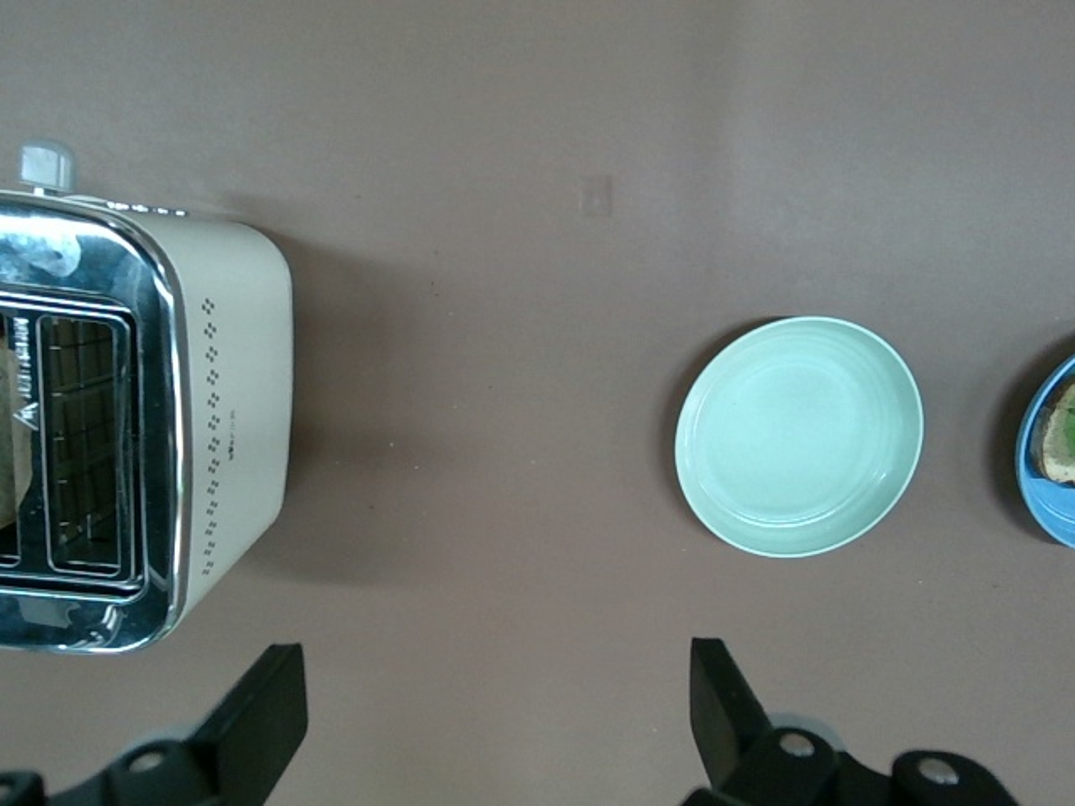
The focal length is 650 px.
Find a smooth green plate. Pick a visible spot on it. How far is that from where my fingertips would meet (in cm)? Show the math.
Where the fingertips would meet: pixel (502, 656), depth ≈ 16.4 cm
Smooth green plate: pixel (800, 423), depth ≈ 52.4 cm
Forward = object depth − fingertip depth = 52.4 − 16.4 = 36.0 cm
Right of the fingertips ≈ 21.8 cm
Down from the fingertips ≈ -5.1 cm
Total distance = √(forward² + right² + down²) = √(36.0² + 21.8² + (-5.1)²) = 42.4 cm
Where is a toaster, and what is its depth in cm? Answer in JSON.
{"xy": [146, 314], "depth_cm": 31.6}
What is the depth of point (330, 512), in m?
0.537
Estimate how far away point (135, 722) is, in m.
0.580
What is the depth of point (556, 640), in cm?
57.1
